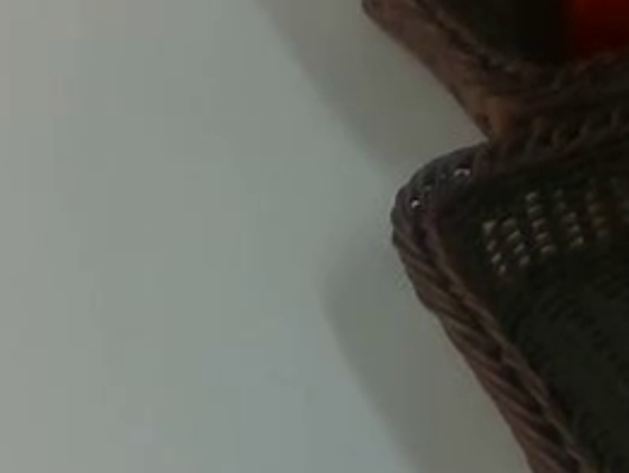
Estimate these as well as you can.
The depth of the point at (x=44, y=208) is 23.2 inches.
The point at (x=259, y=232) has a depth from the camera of 22.8 inches.
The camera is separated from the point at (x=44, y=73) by 25.3 inches.
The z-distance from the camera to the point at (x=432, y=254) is 19.0 inches.
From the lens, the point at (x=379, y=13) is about 25.2 inches away.
